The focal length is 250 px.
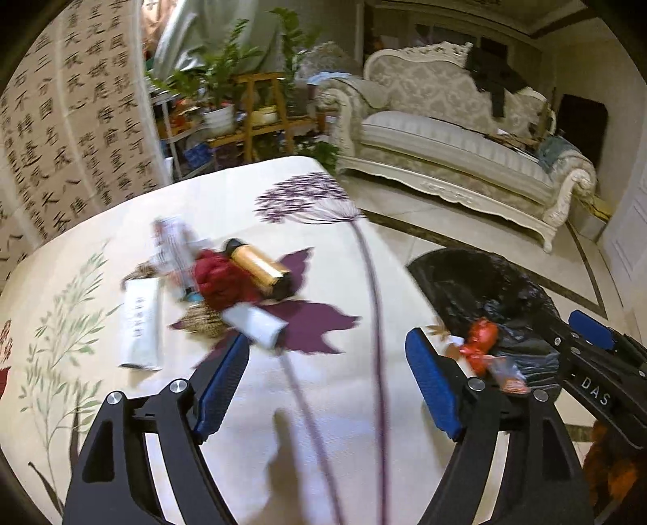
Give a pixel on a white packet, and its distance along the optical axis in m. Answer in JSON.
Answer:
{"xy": [142, 327], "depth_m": 0.146}

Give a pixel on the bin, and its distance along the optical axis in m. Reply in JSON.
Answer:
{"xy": [485, 283], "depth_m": 0.343}

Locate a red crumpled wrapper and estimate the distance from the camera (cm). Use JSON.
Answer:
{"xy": [220, 279], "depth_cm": 14.7}

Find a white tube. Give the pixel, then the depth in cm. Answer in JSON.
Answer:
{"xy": [257, 325], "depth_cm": 15.3}

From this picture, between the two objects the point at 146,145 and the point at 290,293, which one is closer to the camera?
the point at 290,293

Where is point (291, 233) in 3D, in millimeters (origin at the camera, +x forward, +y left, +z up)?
(229, 33, 36)

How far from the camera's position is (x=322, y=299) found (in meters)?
0.177

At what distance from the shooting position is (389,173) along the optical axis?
4.668 feet

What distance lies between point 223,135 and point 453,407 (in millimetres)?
1221

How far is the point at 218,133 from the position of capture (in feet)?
3.062

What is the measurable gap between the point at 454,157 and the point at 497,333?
1.224 meters

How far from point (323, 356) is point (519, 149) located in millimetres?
1649

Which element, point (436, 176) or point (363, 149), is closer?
point (436, 176)

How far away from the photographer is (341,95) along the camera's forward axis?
1.206 m

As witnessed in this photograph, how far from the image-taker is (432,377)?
0.083 meters

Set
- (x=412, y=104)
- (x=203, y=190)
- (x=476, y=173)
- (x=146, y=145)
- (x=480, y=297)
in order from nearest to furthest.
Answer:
(x=203, y=190)
(x=480, y=297)
(x=146, y=145)
(x=476, y=173)
(x=412, y=104)

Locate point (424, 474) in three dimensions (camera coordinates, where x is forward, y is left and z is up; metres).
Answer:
(0.093, -0.053, -0.110)

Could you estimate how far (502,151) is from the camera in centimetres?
102.6

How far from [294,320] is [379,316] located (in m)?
0.058

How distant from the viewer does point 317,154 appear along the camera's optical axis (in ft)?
4.331

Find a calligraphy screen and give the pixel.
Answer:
[61,141]

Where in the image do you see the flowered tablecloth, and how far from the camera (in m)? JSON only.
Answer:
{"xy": [324, 424], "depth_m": 0.118}

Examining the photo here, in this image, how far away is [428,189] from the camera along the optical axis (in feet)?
4.510
